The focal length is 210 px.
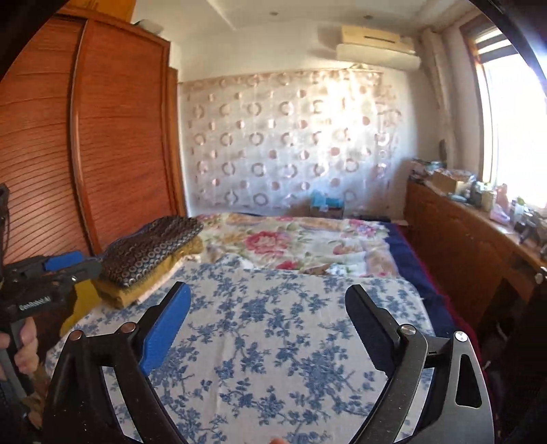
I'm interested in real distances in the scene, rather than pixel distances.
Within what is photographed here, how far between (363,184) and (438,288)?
1.462m

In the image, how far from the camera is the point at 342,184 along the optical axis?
200.1 cm

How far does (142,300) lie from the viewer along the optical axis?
36.7 cm

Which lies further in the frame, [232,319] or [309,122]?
[309,122]

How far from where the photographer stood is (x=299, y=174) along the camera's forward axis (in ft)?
6.755

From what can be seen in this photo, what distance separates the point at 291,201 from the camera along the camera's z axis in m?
2.177

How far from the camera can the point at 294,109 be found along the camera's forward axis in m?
1.820

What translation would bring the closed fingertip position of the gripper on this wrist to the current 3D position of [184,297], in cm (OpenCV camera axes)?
(-4.7, 0.2, -2.4)

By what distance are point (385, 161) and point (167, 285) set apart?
2.112 m

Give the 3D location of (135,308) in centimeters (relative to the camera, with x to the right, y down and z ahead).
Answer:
(-27.3, 16.9, 34.9)

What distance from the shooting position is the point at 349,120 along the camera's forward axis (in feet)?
5.726

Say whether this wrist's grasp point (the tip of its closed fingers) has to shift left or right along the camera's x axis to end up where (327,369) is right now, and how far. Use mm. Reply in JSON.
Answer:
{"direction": "right", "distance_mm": 81}

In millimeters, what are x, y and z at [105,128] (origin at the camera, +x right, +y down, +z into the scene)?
(-786, -477, 706)

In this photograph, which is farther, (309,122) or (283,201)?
(283,201)

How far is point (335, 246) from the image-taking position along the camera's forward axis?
113.8 centimetres

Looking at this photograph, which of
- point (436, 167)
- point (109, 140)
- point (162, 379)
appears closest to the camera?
point (162, 379)

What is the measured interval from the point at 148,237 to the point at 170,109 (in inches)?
44.82

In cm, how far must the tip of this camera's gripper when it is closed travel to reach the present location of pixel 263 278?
32.9

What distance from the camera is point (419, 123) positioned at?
157.3 cm

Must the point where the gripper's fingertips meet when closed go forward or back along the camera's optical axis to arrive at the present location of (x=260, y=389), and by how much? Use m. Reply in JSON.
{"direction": "forward", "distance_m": 0.086}

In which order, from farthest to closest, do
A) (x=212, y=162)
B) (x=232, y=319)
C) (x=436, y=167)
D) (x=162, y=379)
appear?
(x=212, y=162), (x=436, y=167), (x=232, y=319), (x=162, y=379)

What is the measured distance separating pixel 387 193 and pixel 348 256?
1315 millimetres

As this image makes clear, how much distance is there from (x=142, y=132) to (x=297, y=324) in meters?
1.250

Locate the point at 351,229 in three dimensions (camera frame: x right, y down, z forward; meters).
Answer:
(0.553, 0.017, 1.312)

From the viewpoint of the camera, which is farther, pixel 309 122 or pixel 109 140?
pixel 309 122

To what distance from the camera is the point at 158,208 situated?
3.979ft

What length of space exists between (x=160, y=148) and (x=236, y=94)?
1152mm
